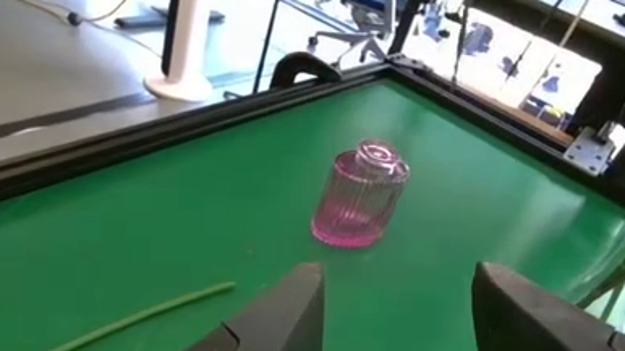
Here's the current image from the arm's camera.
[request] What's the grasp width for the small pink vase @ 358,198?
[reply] approximately 57 mm
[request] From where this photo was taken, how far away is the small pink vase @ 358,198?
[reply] approximately 399 mm
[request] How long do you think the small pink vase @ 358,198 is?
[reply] approximately 90 mm
